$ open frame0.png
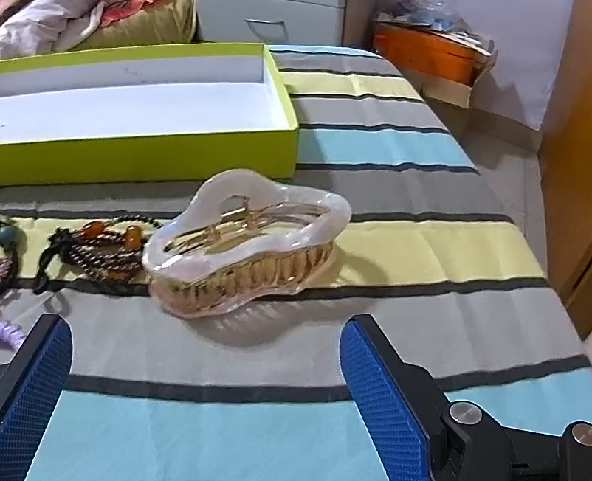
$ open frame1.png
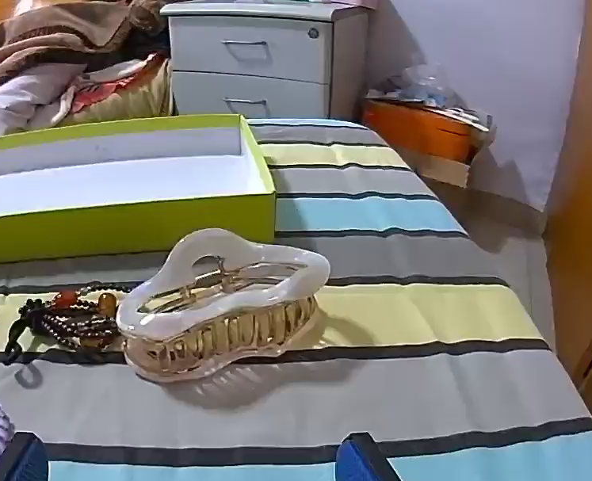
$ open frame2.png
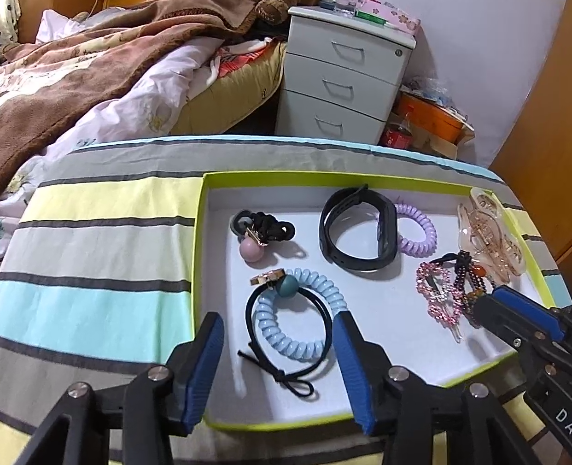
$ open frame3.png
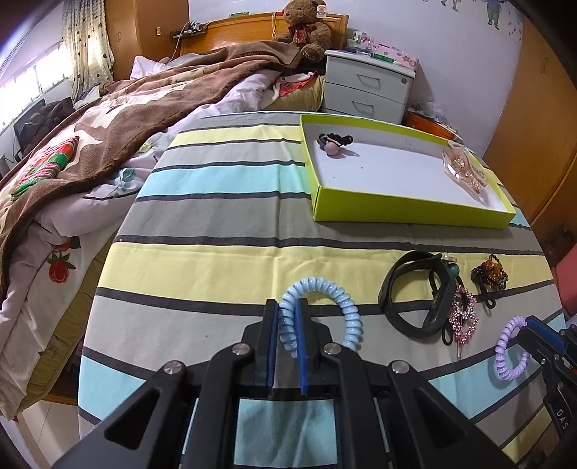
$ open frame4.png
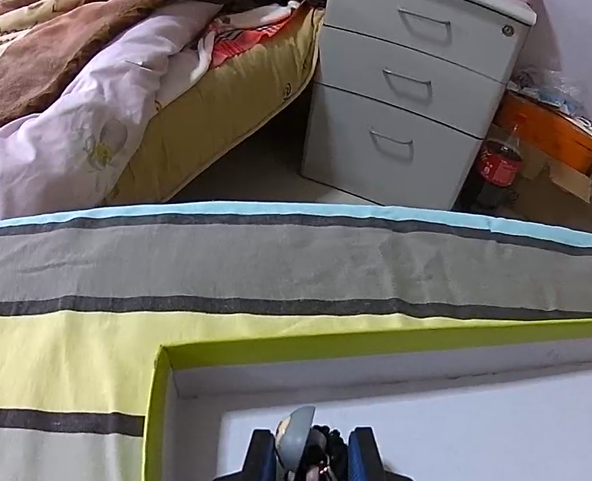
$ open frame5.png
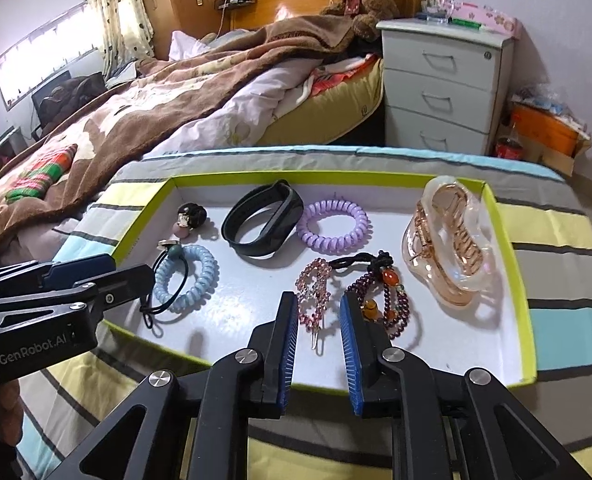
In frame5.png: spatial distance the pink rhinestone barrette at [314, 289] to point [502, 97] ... 98.8 cm.
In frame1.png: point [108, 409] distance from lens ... 17.2 cm.
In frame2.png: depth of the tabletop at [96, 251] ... 16.4 cm.
